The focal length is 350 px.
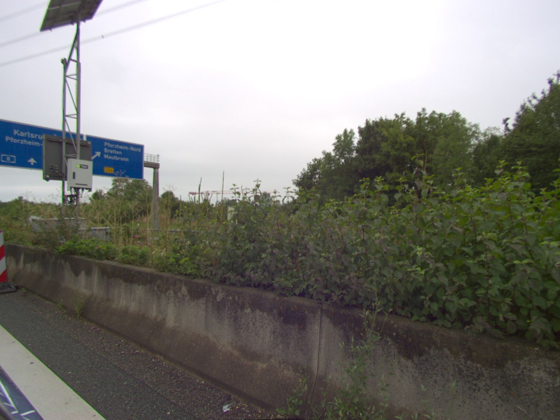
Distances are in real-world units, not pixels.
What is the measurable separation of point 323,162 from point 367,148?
5.37 m

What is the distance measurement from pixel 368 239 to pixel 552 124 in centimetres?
2792

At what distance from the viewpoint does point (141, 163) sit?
42.6 m

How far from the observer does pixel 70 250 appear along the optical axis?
5957 mm

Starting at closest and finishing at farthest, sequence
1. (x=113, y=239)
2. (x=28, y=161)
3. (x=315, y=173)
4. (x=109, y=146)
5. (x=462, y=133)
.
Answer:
(x=113, y=239), (x=462, y=133), (x=28, y=161), (x=109, y=146), (x=315, y=173)

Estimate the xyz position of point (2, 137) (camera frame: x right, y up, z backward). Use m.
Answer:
(-25.78, 6.53, -32.17)

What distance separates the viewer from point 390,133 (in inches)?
1277

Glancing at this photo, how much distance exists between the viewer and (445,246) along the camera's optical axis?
7.69ft

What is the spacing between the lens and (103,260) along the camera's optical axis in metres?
5.24

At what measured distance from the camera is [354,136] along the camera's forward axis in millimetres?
37488

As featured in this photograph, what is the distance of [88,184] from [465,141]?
26.7m

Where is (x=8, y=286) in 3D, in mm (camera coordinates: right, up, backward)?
(-5452, -1487, -6954)

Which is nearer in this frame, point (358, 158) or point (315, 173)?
point (358, 158)

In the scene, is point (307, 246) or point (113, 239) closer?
point (307, 246)

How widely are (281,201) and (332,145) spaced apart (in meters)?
33.9

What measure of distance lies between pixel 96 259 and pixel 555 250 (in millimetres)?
5474

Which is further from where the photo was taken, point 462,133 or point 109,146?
point 109,146

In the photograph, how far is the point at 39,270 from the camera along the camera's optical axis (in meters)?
6.70

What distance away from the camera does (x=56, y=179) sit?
8772mm

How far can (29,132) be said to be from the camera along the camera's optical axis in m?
33.8

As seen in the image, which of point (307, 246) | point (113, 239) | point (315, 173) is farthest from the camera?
point (315, 173)

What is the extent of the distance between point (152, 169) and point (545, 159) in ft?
132

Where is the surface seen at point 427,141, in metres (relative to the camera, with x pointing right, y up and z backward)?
(14.14, 6.36, -33.57)
